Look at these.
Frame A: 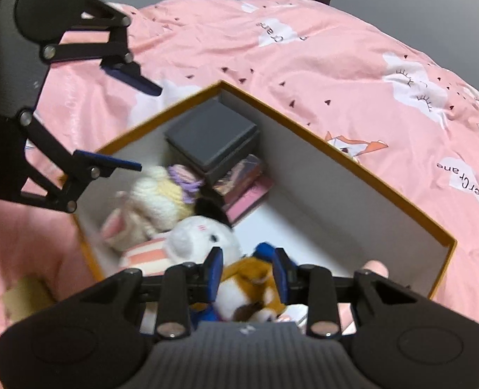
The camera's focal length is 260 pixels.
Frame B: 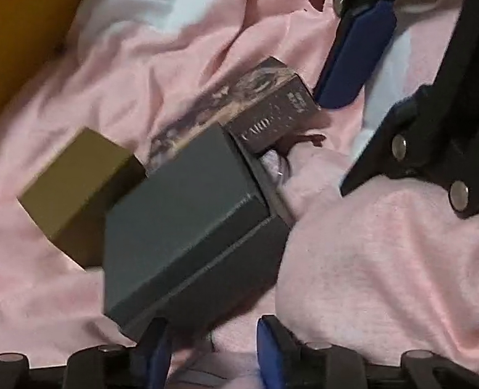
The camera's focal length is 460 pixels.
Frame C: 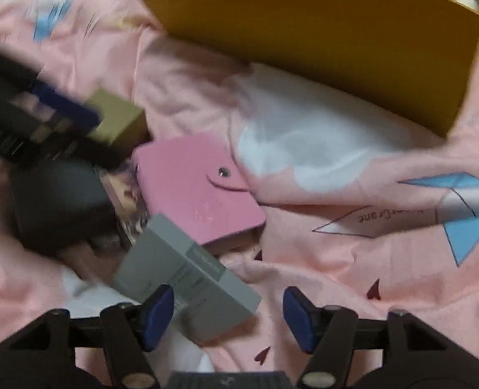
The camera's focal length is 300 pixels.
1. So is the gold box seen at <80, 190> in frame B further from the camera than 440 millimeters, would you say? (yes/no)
no
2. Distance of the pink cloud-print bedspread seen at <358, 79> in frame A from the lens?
479 millimeters
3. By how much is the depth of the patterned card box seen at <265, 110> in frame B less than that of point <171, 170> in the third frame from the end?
42 millimeters
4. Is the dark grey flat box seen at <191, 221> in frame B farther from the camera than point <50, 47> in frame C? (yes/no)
no
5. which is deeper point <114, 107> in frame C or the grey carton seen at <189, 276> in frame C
point <114, 107> in frame C
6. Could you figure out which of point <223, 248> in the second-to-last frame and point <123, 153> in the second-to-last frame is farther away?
point <123, 153> in the second-to-last frame
